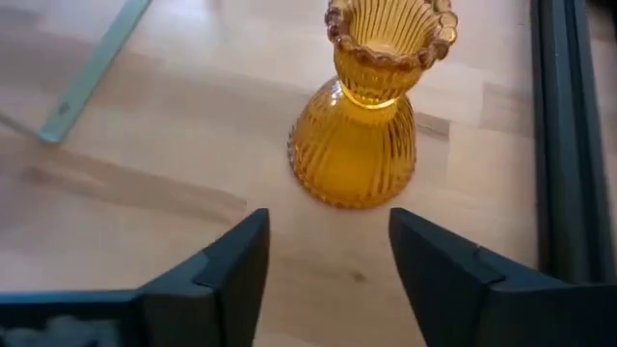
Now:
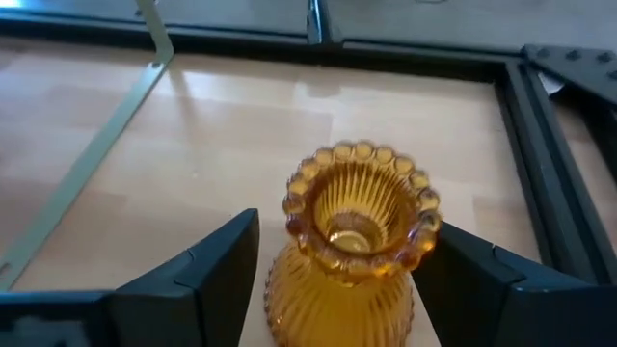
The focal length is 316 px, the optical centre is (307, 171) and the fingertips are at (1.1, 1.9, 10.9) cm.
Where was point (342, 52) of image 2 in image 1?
out of view
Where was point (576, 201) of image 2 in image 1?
[580, 94]
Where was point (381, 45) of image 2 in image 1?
out of view
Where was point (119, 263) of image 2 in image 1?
[167, 118]
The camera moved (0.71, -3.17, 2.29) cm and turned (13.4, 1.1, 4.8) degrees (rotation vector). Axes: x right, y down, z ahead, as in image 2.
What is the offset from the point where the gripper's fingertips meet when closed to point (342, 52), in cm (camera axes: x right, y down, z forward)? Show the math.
In image 1: out of view, so can't triangulate
Depth ≈ 24.5 cm
Right of the camera = (x − centre x) × depth / focal length = (342 − 307) × 24.5 / 316 = 2.7 cm
Down from the camera = (y − centre y) × depth / focal length = (52 − 171) × 24.5 / 316 = -9.2 cm
Offset = (right, down, depth) − fingertips = (2.7, -9.2, 24.5) − (1.1, 1.9, 10.9) = (1.6, -11.1, 13.6) cm
Between the fingers? no
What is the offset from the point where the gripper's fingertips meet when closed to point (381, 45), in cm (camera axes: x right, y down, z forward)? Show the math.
In image 1: out of view, so can't triangulate
Depth ≈ 24.4 cm
Right of the camera = (x − centre x) × depth / focal length = (381 − 307) × 24.4 / 316 = 5.7 cm
Down from the camera = (y − centre y) × depth / focal length = (45 − 171) × 24.4 / 316 = -9.7 cm
Offset = (right, down, depth) − fingertips = (5.7, -9.7, 24.4) − (1.1, 1.9, 10.9) = (4.6, -11.6, 13.5) cm
Between the fingers? no
